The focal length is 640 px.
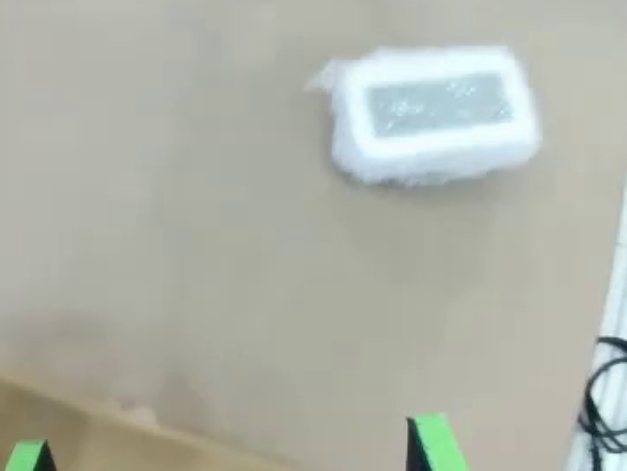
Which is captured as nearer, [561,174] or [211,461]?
[211,461]

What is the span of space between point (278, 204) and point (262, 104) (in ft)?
0.255

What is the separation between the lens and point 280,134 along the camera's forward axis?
47.4cm

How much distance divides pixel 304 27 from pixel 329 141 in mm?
97

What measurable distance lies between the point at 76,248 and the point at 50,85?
12.4cm

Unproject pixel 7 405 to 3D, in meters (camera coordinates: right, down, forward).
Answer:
(-0.206, 0.116, 0.388)

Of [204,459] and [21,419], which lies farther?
[204,459]

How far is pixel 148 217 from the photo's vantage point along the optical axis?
1.435 feet

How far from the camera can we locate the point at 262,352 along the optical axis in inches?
17.52

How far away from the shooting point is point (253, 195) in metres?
0.461

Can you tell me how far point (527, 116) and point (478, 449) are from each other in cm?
25.7

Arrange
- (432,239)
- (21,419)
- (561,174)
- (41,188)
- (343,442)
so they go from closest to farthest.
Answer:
1. (21,419)
2. (41,188)
3. (343,442)
4. (432,239)
5. (561,174)

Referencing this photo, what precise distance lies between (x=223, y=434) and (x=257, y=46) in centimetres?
29.2

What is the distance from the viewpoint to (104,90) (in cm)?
44.2

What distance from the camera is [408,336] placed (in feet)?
1.566

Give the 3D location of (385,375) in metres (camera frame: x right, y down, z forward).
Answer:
(0.055, 0.103, 0.467)

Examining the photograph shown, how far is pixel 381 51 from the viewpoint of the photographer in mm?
511

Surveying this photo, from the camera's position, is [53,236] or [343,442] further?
[343,442]

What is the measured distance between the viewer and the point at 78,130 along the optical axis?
1.419ft

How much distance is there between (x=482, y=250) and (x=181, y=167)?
24.6 cm

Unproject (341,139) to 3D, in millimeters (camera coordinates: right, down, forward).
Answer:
(21, -69, 456)

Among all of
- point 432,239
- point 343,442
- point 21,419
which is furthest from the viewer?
point 432,239

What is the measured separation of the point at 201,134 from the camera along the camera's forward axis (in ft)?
1.501
